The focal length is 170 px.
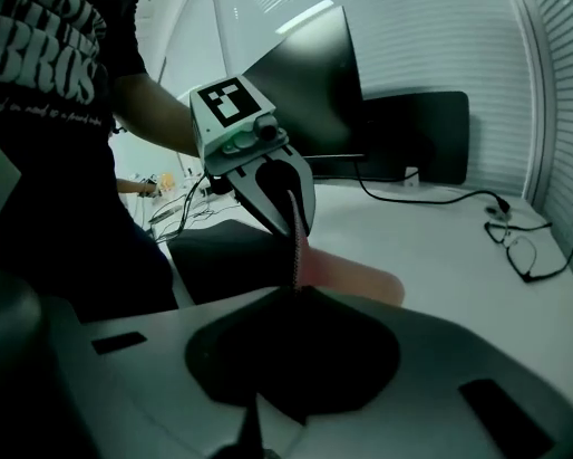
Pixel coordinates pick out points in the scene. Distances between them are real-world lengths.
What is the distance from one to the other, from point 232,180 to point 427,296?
27.8 centimetres

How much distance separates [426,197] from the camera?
351mm

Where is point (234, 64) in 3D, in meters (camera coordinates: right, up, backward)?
(-0.317, 0.941, -0.684)

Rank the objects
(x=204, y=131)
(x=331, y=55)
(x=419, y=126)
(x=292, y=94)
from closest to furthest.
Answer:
(x=204, y=131) < (x=331, y=55) < (x=419, y=126) < (x=292, y=94)

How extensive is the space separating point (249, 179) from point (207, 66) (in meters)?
1.380

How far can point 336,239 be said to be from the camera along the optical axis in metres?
0.319

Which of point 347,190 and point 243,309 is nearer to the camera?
point 243,309

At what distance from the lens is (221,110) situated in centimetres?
14.4

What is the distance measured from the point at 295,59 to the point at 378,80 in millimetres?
263

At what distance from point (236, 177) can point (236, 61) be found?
103.9 centimetres

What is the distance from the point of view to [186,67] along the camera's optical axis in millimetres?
984

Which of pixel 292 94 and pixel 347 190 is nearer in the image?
pixel 292 94

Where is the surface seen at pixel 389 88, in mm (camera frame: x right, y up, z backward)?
(308, 410, -345)

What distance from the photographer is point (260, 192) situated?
178 mm

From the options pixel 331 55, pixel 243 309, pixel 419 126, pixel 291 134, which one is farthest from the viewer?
pixel 291 134

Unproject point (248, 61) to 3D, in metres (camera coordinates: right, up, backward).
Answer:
(-0.218, 0.874, -0.627)

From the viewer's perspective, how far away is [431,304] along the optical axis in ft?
0.532

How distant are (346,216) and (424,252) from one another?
0.615 feet

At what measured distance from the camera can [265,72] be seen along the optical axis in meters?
0.397

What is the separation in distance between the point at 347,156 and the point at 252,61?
2.625ft

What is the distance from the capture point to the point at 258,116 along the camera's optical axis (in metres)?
0.158

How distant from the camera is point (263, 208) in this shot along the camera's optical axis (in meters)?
0.175

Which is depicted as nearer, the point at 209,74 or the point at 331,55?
the point at 331,55
